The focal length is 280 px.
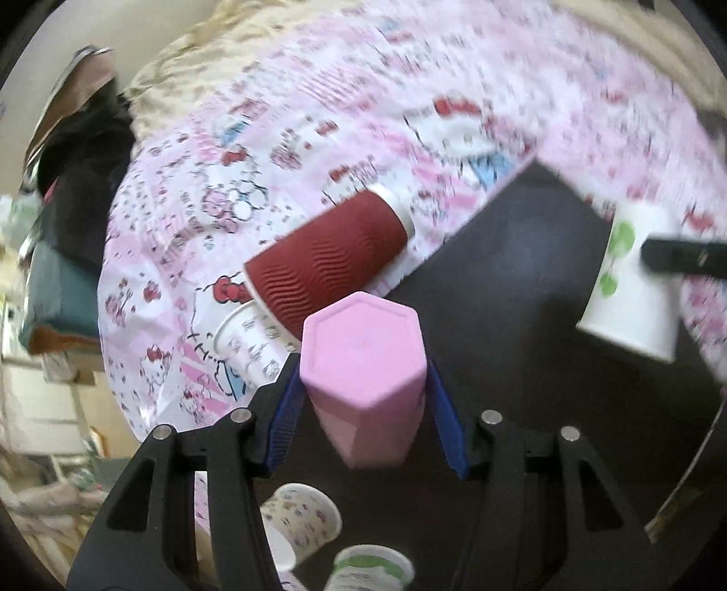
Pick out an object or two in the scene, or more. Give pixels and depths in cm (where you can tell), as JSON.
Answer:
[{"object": "dark tray", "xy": [523, 282], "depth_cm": 21.3}, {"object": "green-labelled cup", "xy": [370, 568]}, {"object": "red ribbed paper cup", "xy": [327, 259], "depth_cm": 19.7}, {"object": "pink hexagonal cup", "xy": [364, 364], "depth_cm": 10.3}, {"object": "pink cartoon-print bedcover", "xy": [318, 114], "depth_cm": 31.6}]

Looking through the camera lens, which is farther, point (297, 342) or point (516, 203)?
point (516, 203)

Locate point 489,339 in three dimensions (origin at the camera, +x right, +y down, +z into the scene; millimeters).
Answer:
(100, 39, 209)

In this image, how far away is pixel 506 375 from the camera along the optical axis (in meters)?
0.197

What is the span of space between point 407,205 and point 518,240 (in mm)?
111

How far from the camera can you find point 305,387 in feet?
0.348

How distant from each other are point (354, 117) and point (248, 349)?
0.291 m

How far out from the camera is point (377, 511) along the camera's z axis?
188 millimetres

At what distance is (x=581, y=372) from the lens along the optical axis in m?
0.178

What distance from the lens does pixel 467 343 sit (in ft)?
0.700

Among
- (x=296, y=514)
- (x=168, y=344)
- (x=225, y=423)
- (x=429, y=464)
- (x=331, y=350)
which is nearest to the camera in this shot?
(x=225, y=423)

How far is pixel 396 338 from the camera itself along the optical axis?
111 mm

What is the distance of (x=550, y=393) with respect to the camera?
0.182m

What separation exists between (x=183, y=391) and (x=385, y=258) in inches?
10.18

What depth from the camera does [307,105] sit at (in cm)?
32.4

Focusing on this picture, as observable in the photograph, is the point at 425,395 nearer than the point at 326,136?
Yes

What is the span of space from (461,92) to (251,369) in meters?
0.374

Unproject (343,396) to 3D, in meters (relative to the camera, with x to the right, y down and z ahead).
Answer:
(-0.008, 0.037, 0.095)
